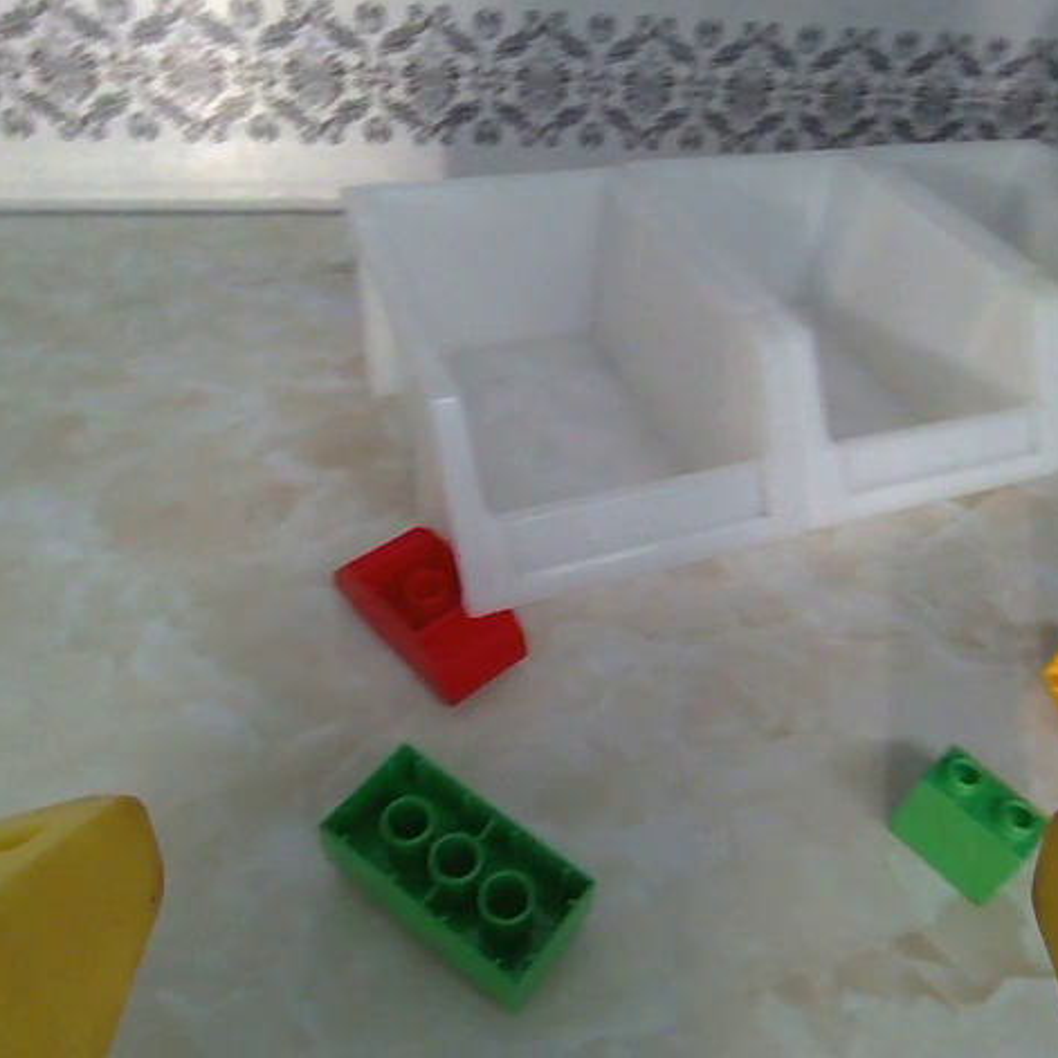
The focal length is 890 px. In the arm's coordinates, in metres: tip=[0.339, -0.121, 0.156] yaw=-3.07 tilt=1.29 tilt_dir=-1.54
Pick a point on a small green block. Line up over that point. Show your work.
Small green block: pixel (452, 868)
Where the gripper would land: below the picture
Error right in the picture: about -0.020 m
Error up in the picture: about 0.060 m
Picture right, in the arm's axes = (cos(yaw), sin(yaw)) = (cos(-3.07), sin(-3.07)) = (-0.997, -0.072)
Picture up, in the arm's axes = (-sin(yaw), cos(yaw)) = (0.072, -0.997)
Move = error right * picture right + error up * picture up = -0.020 * (-0.997, -0.072) + 0.060 * (0.072, -0.997) = (0.024, -0.058) m
New position = tip + move = (0.339, -0.121) + (0.024, -0.058) = (0.363, -0.179) m
Length of the move = sqrt(0.024^2 + (-0.058)^2) = 0.063 m
Lined up before moving (within 0.02 m)? 0.063 >= 0.02, so no
